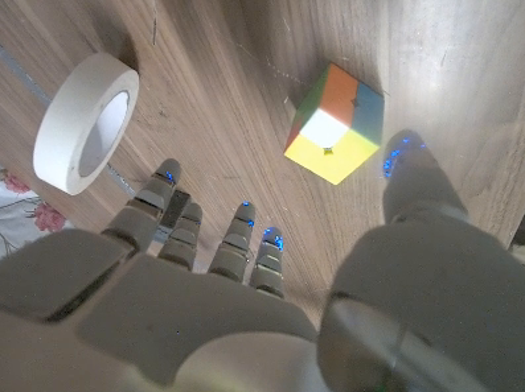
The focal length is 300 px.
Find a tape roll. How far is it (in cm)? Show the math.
Position in the image: (89, 111)
Edges: (50, 182), (120, 61)
Size in pixels = sqrt((120 - 50)**2 + (182 - 61)**2) = 140 px
Physical size ~ 10.0 cm
Distance from the camera = focal length * physical size / size in pixels = 300 * 10.0 / 140 = 21.4 cm
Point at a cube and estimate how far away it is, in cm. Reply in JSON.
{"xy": [339, 120], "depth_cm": 18.4}
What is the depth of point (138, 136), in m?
0.338
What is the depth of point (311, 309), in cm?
57.7
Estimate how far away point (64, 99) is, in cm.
19.9
